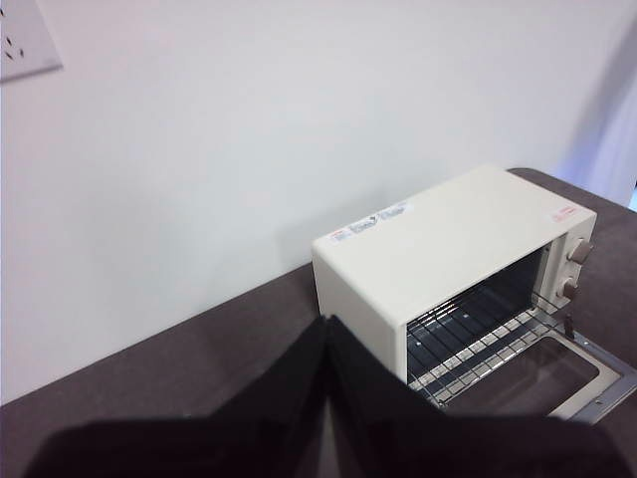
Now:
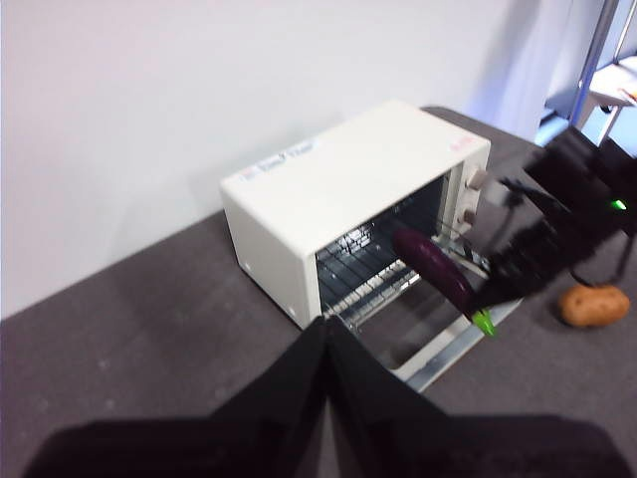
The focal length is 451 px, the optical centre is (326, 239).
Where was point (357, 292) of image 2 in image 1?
[445, 364]
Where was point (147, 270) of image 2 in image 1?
[233, 322]
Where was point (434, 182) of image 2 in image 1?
[533, 253]
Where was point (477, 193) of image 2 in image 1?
[579, 266]
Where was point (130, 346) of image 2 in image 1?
[214, 399]
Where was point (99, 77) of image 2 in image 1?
[209, 142]
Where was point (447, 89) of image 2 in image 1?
[537, 151]
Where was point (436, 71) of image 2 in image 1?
[526, 134]
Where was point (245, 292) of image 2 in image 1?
hidden
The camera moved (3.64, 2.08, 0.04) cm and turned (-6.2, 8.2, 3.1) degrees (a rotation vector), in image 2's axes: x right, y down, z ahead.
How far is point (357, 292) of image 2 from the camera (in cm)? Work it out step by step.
In image 1: (445, 364)
Lens distortion: small
With the camera's turn undone = (445, 364) rotated by (6.2, -8.2, -3.1) degrees = (381, 306)
Shift in x = 381 - 357 = 24 px
Pixels from centre = 381 - 326 = 55 px
Depth = (focal length * move right - pixels from centre * move ahead) / shift = (451 * 3.64 - 55 * 0.04) / 24 = (1641.64 - 2.2) / 24 = 1639.44 / 24 = 68.3 cm
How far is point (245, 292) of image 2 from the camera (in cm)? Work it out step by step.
In image 1: hidden, so can't triangulate
Depth ≈ 76.3 cm
